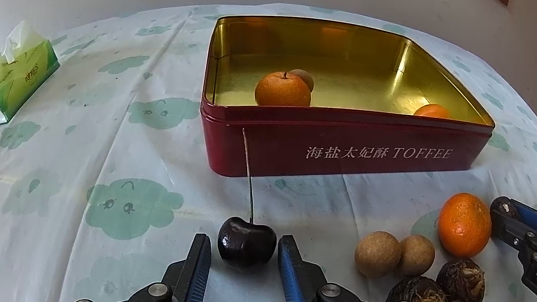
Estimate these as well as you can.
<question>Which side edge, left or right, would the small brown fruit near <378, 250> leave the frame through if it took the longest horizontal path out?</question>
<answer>left</answer>
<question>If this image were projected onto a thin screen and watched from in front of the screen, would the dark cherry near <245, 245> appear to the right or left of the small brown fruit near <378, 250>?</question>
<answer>left</answer>
